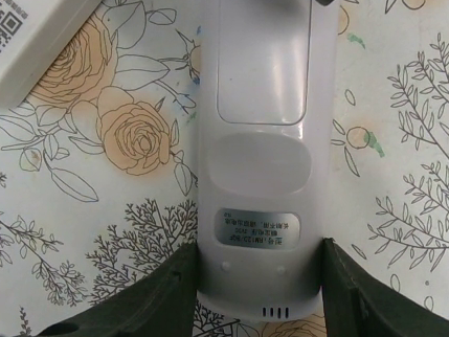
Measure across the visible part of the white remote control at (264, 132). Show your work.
Real size: about 4.2 cm
Opposite edges: (200, 131), (329, 135)
Size in pixels = sqrt((329 - 200)^2 + (135 - 131)^2) = 129 px
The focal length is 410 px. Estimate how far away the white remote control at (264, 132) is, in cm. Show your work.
Distance = focal length * real size / size in pixels = 410 * 4.2 / 129 = 13.3 cm
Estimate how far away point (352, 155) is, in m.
0.150
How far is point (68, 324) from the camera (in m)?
0.078
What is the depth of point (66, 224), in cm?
15.8
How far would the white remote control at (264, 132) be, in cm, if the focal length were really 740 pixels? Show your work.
Distance = focal length * real size / size in pixels = 740 * 4.2 / 129 = 24.1 cm
